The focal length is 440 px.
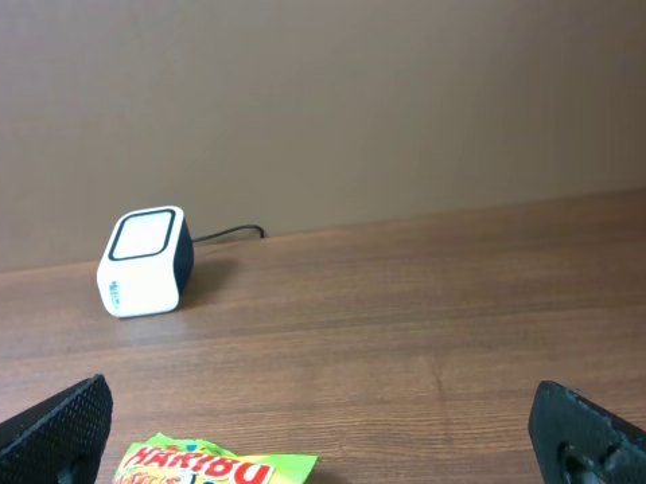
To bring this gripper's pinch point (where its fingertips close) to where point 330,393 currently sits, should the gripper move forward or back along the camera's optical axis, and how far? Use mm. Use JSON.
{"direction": "forward", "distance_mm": 253}

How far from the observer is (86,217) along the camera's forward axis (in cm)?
64.0

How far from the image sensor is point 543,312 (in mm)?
398

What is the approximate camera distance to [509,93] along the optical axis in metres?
0.555

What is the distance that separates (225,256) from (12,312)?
279mm

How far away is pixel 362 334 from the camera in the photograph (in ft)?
1.341

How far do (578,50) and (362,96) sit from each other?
10.53 inches

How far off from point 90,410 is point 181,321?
1.339ft

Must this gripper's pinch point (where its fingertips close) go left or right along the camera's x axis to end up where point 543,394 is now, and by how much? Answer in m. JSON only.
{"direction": "right", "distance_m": 0.047}

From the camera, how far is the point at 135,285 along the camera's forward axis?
0.483 metres

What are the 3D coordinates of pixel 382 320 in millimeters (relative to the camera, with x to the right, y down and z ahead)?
(58, 76, 424)

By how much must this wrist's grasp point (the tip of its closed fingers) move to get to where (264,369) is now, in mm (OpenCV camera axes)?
(-51, 78, 291)

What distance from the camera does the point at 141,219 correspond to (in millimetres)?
543

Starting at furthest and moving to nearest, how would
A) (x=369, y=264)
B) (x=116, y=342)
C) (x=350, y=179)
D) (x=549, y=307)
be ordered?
(x=350, y=179)
(x=369, y=264)
(x=116, y=342)
(x=549, y=307)

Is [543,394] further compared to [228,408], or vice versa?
[228,408]

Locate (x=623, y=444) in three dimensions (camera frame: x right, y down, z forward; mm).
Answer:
(46, 31, 67)

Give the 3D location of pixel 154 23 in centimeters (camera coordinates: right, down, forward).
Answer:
(-20.4, -26.4, 52.1)

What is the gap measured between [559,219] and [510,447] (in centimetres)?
36.9

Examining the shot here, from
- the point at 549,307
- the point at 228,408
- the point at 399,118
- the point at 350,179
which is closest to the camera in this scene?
the point at 228,408

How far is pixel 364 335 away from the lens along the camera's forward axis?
40.9cm

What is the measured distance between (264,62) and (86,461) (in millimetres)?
528

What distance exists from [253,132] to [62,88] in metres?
0.251

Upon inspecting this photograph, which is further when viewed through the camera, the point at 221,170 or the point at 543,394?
the point at 221,170

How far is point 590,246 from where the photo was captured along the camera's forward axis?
1.600 ft

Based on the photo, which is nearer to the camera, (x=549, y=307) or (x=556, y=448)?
(x=556, y=448)

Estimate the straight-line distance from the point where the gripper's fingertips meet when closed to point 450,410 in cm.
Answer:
25.4

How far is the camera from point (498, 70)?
21.34 inches
